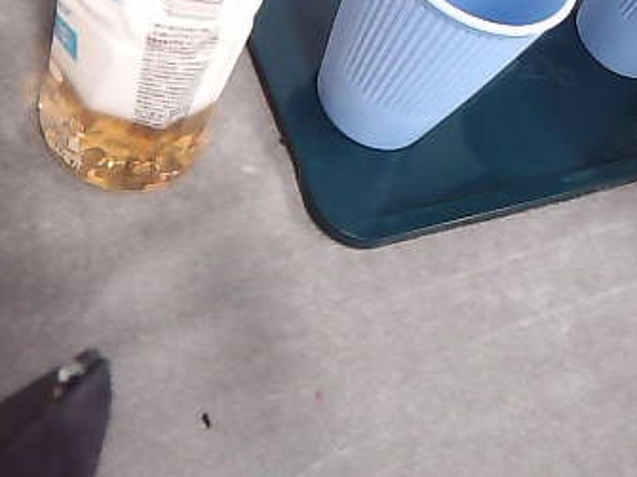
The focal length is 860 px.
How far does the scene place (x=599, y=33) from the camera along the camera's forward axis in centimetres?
44.0

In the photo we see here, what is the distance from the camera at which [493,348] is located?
0.365 meters

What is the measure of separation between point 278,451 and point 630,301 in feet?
0.596

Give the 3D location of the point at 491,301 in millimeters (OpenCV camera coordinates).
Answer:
(75, 27, 374)

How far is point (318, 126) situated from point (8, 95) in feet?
0.409

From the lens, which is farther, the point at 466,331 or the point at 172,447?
the point at 466,331

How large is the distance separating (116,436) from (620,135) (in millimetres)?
283

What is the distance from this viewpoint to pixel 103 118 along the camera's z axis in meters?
0.300

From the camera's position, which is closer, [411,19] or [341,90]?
[411,19]

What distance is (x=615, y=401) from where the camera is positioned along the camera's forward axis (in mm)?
372

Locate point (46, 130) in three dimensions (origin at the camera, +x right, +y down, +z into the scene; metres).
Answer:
(-0.102, -0.041, 0.333)

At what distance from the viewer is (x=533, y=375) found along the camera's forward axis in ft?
1.199

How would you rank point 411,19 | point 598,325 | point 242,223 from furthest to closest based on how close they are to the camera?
1. point 598,325
2. point 242,223
3. point 411,19

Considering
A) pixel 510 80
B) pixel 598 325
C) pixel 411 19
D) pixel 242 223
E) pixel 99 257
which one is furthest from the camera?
pixel 510 80

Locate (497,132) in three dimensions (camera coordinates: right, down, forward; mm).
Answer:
(86, -51, 408)

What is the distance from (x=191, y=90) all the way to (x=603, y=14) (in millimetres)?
250

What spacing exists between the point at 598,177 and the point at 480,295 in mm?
96

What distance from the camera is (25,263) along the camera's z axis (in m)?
0.322

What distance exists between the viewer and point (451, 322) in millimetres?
364

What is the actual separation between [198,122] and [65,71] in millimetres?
48

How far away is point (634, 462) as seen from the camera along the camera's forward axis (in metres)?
0.363

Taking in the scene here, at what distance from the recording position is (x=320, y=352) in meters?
0.342
